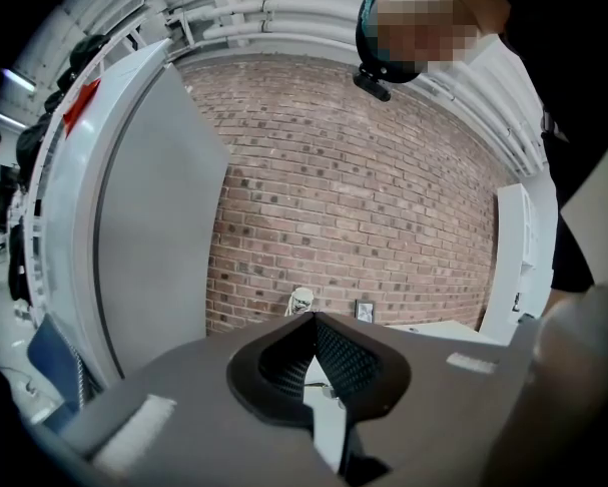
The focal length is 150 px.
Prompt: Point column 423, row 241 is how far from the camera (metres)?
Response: about 0.721 metres

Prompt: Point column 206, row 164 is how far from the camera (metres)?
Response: about 0.450 metres

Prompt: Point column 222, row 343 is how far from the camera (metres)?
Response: about 0.065 metres

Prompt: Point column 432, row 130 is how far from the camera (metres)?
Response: about 0.707 metres

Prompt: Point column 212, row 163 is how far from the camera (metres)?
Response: about 0.484 metres

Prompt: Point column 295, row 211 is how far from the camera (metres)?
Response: about 0.685 metres

